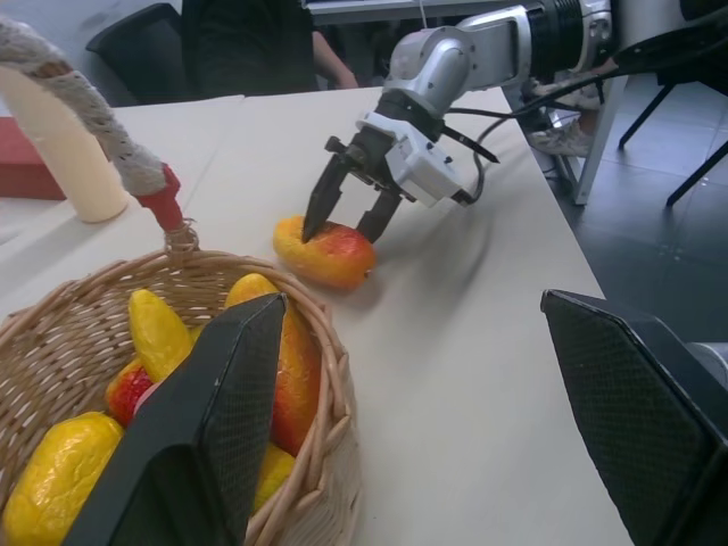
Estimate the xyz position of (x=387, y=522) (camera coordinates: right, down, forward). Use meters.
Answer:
(0.013, 0.134, 0.240)

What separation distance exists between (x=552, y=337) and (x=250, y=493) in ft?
0.226

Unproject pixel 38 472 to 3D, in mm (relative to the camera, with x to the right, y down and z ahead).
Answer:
(-166, 101, 226)

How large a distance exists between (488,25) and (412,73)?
6.9 cm

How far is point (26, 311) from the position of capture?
0.254 m

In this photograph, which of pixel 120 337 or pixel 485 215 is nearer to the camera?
pixel 120 337

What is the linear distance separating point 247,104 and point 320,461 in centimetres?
68.8

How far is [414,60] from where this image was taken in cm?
34.9

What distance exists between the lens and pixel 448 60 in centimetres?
33.9

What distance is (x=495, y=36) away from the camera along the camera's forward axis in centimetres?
34.6

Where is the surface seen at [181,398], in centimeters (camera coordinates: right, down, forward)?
(-2.5, 1.7, 6.2)

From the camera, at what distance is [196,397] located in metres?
0.062

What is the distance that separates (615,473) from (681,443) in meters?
0.018

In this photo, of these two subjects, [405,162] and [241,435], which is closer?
[241,435]

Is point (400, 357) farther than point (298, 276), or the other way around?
point (298, 276)

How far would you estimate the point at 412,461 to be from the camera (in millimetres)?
264

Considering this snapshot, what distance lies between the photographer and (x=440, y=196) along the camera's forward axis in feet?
1.062

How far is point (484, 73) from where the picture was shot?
1.168ft

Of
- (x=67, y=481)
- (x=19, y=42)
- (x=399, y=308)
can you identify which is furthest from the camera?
(x=399, y=308)

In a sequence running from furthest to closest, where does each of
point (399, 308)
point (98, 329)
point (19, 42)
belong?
1. point (399, 308)
2. point (98, 329)
3. point (19, 42)

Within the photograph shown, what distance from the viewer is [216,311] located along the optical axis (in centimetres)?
30.5

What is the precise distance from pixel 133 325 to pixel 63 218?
1.114ft

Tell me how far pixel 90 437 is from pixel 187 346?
0.231ft
